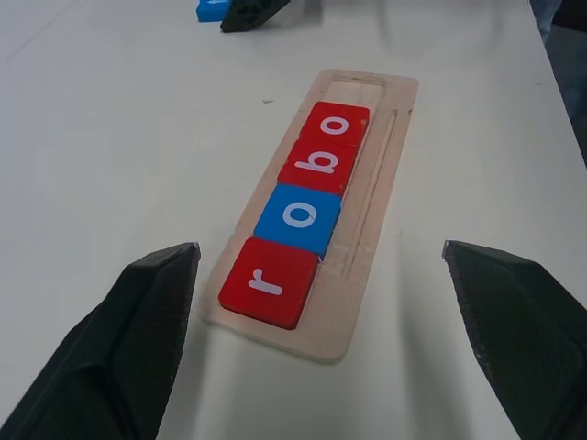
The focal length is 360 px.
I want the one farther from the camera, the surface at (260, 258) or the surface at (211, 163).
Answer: surface at (211, 163)
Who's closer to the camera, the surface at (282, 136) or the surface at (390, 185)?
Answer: surface at (390, 185)
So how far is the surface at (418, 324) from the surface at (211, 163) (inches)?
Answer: 4.6
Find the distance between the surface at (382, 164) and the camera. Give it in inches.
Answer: 6.2
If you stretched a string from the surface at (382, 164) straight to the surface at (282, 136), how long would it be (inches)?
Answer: 2.1
